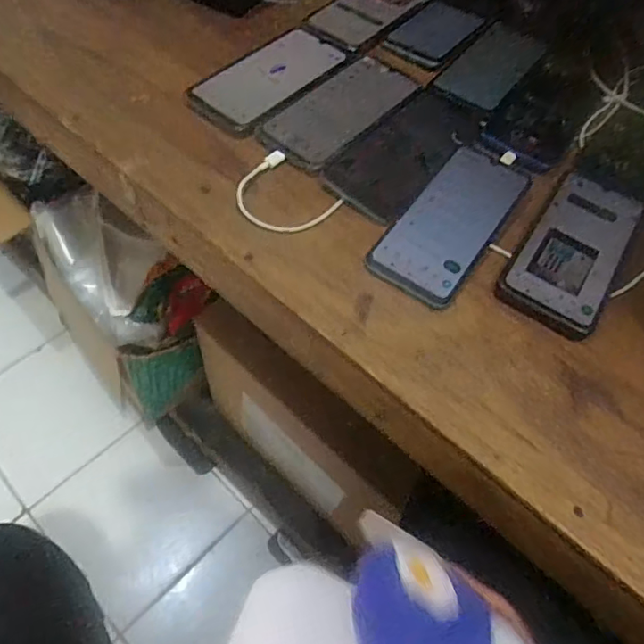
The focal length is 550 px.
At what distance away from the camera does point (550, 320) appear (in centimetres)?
41.4

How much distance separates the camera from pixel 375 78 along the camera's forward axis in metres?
0.566

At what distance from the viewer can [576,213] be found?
1.563 feet

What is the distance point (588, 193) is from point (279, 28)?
0.374 meters

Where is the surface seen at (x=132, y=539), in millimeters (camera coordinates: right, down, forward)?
(-360, 412, 1041)

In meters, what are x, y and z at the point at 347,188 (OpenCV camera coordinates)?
(0.022, -0.116, 0.477)

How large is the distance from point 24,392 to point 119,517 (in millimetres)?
374

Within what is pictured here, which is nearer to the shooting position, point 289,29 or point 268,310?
point 268,310

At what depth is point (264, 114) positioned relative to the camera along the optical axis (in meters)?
0.518

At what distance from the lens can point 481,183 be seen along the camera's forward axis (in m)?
0.482

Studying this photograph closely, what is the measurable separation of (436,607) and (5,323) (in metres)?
1.352

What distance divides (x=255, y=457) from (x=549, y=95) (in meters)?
0.713

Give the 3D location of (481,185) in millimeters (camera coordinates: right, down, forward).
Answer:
(139, -119, 480)

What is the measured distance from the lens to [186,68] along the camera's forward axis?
575 millimetres

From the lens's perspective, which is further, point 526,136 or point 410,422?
point 526,136

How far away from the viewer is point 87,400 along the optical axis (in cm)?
125.8

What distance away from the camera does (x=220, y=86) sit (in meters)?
0.531

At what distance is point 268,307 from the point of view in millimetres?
438

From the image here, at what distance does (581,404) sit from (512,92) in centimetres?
33.6

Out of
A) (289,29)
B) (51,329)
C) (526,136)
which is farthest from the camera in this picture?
(51,329)

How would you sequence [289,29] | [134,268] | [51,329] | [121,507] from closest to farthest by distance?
1. [289,29]
2. [134,268]
3. [121,507]
4. [51,329]

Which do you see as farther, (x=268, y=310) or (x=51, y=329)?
(x=51, y=329)

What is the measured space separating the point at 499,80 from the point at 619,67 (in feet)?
0.461
